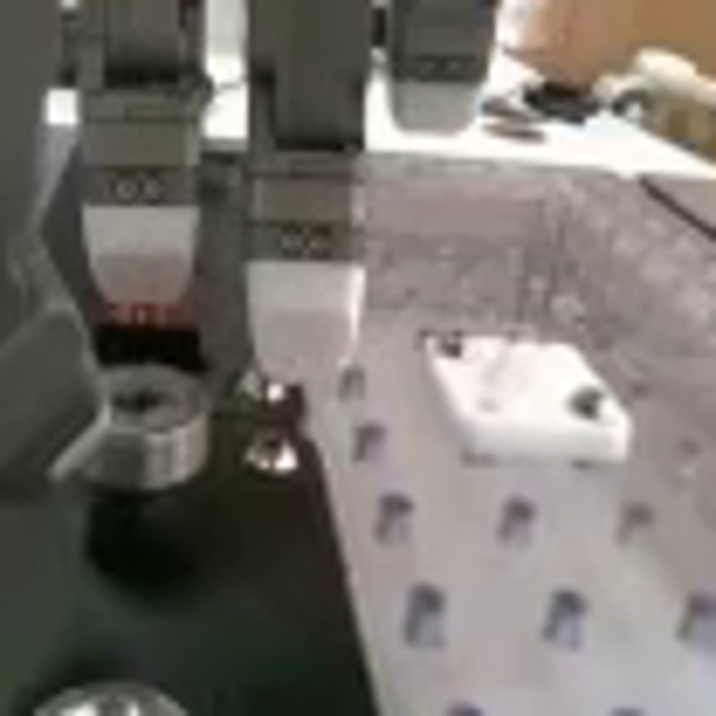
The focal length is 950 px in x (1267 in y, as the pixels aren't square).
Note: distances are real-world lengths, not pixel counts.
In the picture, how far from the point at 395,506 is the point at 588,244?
0.19m

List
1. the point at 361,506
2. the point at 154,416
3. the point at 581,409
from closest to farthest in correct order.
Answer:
the point at 154,416
the point at 361,506
the point at 581,409

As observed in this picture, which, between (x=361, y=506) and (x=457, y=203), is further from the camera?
(x=457, y=203)

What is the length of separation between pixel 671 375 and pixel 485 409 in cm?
7.3

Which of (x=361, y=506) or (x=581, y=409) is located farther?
(x=581, y=409)

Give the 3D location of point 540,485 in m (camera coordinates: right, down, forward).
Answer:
(0.037, 0.019, 0.200)

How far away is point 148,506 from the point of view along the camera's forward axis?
6.18 inches

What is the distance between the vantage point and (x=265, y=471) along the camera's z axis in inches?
6.80

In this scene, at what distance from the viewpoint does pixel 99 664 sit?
0.13 meters

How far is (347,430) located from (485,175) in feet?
0.74

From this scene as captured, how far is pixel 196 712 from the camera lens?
123 mm

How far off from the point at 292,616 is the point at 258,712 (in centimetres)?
1.9

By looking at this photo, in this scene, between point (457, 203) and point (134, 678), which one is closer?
point (134, 678)

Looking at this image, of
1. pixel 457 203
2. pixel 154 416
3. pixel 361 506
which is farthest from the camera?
pixel 457 203

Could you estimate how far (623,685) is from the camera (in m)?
0.15

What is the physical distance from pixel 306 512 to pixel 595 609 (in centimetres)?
5.1

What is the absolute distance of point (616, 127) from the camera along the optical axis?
2.989 feet

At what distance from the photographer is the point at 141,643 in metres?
0.13

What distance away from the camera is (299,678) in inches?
5.19

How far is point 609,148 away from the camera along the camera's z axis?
84.2 cm

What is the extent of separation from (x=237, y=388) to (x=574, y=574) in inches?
2.80

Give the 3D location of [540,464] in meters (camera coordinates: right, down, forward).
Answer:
(0.038, 0.017, 0.206)

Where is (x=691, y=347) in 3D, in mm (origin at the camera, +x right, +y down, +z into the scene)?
(94, -3, 277)
